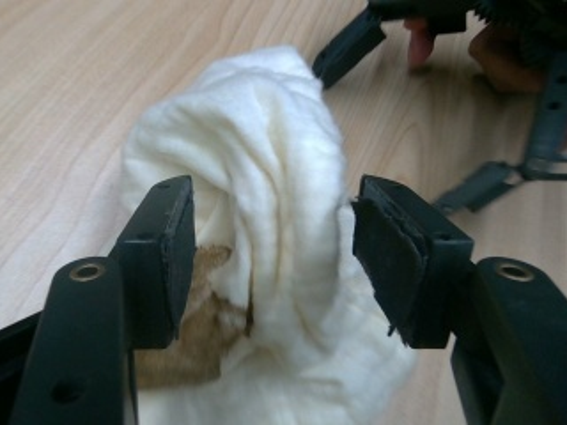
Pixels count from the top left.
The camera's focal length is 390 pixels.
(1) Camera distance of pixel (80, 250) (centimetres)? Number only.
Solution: 14.6
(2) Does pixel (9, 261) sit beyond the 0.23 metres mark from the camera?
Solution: No
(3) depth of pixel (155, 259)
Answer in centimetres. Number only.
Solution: 7.2
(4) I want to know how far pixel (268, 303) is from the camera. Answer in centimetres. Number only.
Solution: 9.9
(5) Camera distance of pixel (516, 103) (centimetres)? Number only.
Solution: 25.4
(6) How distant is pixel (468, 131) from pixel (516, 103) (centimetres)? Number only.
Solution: 5.0
